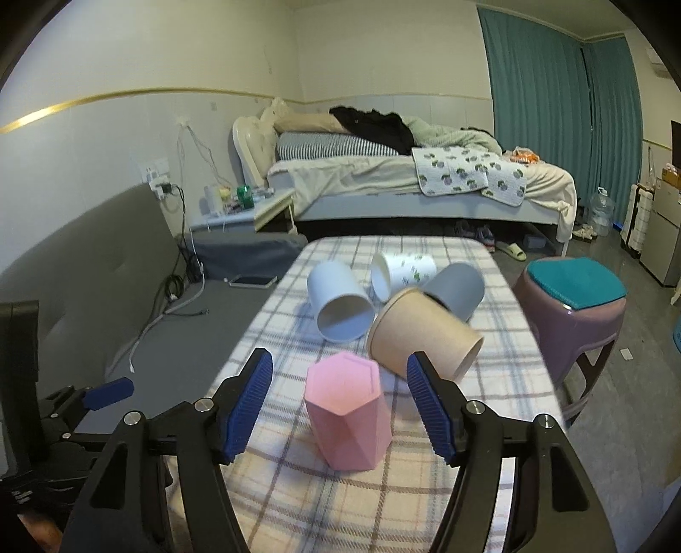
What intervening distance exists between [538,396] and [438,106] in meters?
2.93

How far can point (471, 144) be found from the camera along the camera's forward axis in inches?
54.36

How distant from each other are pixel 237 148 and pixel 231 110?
30.9 cm

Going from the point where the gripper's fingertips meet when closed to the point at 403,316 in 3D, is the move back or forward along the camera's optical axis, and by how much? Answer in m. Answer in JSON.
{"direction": "forward", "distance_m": 0.103}

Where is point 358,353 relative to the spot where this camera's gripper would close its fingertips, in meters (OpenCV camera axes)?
(0.020, 0.043, 0.174)

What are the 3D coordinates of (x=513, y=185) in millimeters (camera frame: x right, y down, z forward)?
(973, -562, 1156)

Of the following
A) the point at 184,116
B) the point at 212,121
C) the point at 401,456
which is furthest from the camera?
the point at 212,121

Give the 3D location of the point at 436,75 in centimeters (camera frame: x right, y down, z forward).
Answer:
(102.1, -222.1, 197.6)

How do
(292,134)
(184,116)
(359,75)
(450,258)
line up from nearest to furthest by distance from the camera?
1. (450,258)
2. (184,116)
3. (292,134)
4. (359,75)

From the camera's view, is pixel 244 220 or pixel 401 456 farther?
pixel 244 220

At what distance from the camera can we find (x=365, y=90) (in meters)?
2.23

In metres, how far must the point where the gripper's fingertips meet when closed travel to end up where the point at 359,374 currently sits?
0.04

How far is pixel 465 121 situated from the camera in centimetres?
217.8

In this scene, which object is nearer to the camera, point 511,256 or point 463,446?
point 463,446

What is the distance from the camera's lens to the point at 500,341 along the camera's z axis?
278mm

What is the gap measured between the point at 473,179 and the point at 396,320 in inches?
52.56

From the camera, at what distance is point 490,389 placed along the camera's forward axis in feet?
0.74

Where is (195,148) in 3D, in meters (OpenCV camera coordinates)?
(-0.735, -0.699, 1.056)

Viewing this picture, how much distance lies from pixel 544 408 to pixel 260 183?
167.7 cm

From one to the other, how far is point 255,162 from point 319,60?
186.9 cm

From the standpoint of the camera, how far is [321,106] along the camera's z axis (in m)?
2.40

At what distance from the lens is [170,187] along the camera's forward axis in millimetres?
843

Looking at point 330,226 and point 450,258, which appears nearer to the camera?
point 450,258

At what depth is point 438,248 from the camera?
0.51 m

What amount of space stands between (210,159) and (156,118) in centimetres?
42.9

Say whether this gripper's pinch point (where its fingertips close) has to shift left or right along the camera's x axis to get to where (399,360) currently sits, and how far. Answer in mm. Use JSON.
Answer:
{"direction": "right", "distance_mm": 53}

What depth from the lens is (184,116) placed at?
0.93m
